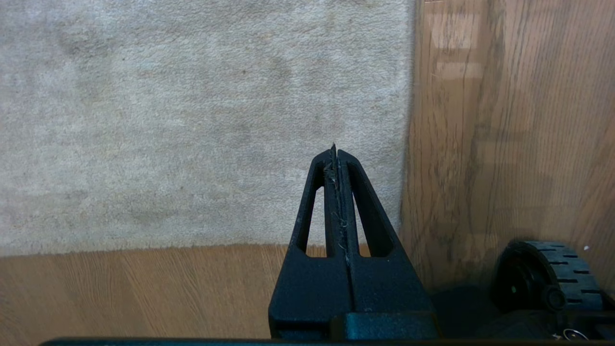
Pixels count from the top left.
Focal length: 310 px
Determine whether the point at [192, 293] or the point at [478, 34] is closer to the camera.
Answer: the point at [478, 34]
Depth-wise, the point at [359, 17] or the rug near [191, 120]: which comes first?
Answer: the point at [359, 17]
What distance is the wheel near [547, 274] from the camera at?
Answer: about 42.2 cm
